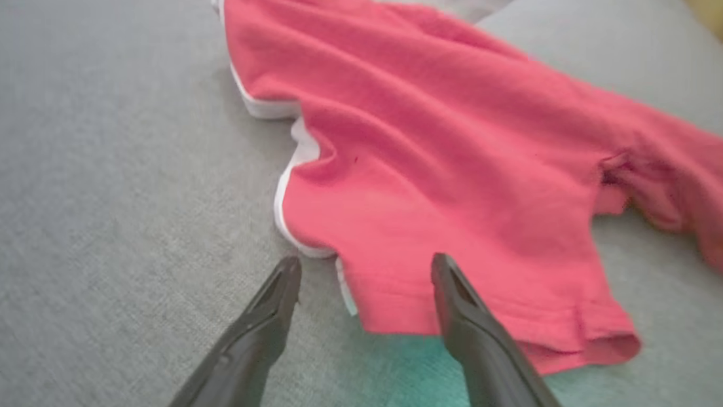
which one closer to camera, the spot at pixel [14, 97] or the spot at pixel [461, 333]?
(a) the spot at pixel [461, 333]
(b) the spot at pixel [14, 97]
a

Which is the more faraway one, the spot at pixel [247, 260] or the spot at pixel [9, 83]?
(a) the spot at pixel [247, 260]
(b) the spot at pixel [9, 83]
b

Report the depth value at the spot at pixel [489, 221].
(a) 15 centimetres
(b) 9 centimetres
a

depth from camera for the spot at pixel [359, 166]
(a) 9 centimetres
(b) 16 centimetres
b

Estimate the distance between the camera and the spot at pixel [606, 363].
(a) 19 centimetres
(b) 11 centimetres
b

